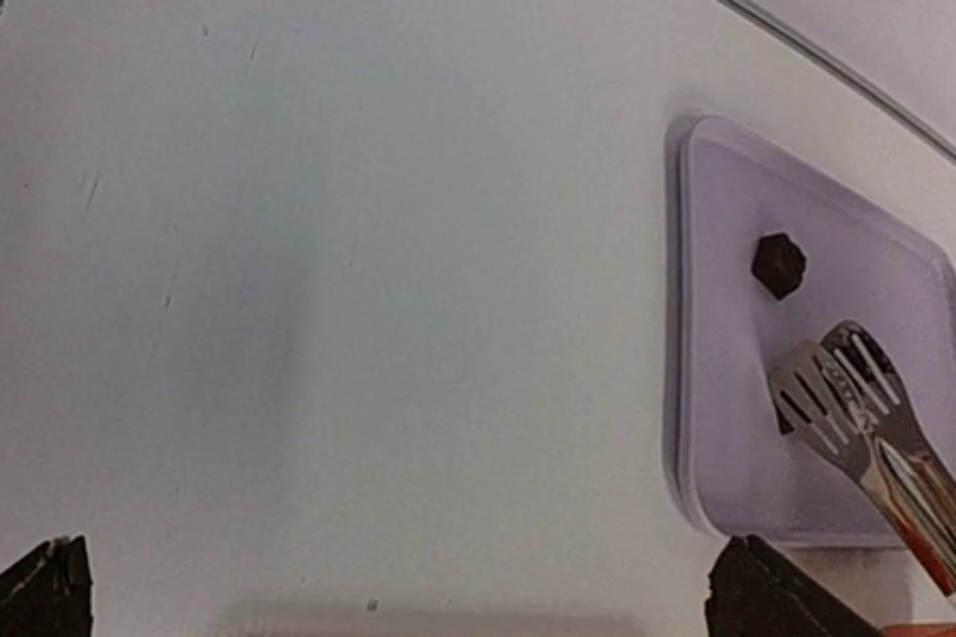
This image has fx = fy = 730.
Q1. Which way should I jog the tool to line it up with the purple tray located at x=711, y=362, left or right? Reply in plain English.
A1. I'm going with right.

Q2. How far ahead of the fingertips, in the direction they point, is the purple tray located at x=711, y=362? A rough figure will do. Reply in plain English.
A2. 8 inches forward.

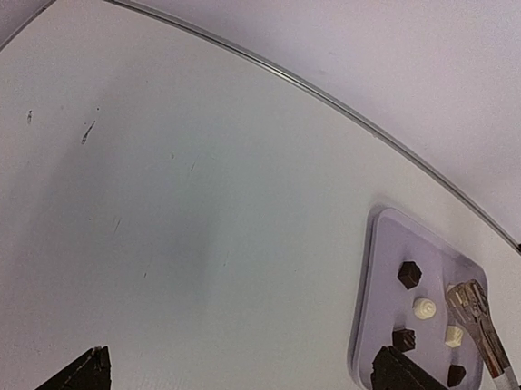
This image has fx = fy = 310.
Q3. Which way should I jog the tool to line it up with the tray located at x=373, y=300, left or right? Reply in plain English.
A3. I'm going with right.

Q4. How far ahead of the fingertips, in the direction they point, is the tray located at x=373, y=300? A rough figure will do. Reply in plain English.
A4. 7 inches forward.

